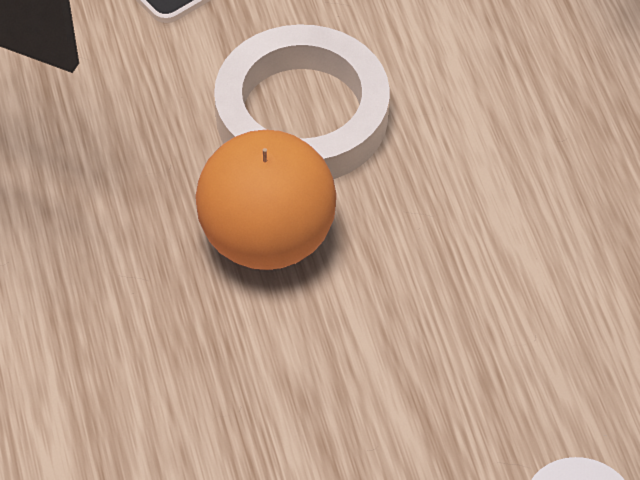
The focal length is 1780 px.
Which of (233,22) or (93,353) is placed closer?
(93,353)

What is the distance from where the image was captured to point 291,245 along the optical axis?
1.031m

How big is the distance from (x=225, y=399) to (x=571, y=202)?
0.831 feet

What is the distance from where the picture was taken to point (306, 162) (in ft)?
3.390

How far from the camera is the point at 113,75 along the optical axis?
1.161m

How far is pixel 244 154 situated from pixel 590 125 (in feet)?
0.802

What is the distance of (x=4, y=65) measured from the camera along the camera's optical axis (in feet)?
3.821

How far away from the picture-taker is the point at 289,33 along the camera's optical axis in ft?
3.776

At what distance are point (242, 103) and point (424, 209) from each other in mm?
132

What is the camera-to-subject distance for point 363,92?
3.686 ft

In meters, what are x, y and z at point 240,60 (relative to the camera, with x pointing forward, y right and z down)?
(1.138, -0.051, -0.115)

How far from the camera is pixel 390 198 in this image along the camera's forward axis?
110.7 cm

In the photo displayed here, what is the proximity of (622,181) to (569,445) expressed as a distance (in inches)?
7.57

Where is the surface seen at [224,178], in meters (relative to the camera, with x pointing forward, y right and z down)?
(1.027, -0.055, -0.035)

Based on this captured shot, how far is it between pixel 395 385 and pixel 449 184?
0.490 ft

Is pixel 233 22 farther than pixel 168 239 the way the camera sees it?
Yes

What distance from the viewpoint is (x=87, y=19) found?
46.76 inches

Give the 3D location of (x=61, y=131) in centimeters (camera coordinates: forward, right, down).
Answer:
(113.4, -16.5, -6.9)

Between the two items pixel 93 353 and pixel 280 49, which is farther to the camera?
pixel 280 49

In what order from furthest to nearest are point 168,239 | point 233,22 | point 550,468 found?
point 233,22
point 168,239
point 550,468

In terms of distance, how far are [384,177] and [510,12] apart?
0.164m

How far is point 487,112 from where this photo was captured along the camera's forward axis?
114.6 centimetres

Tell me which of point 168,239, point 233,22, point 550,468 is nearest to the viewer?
point 550,468
